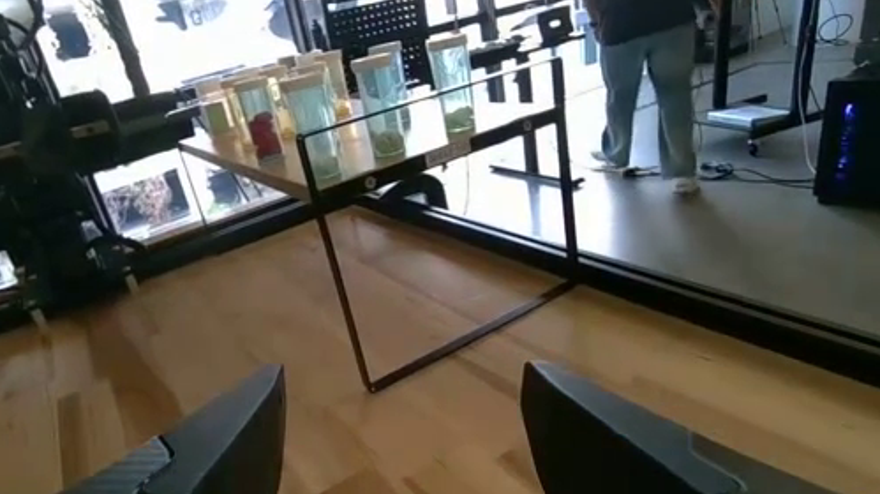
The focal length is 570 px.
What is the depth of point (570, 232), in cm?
45.0
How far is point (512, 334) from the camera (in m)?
0.42
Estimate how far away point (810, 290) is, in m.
1.82
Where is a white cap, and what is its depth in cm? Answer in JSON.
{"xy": [455, 39], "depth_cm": 37.0}
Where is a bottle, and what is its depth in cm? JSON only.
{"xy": [376, 76], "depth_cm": 37.2}
